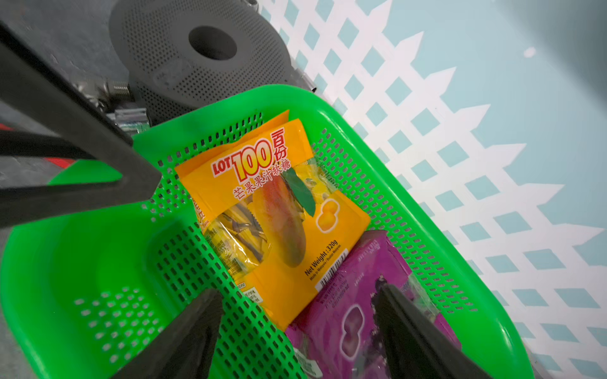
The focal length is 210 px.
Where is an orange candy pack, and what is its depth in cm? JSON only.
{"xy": [283, 228], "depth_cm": 20.1}
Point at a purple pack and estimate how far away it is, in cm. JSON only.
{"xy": [334, 336], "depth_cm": 17.9}
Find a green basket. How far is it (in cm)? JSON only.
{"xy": [68, 305], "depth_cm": 13.2}
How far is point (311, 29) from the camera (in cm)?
39.4
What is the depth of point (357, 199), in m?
0.25
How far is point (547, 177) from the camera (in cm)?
26.1
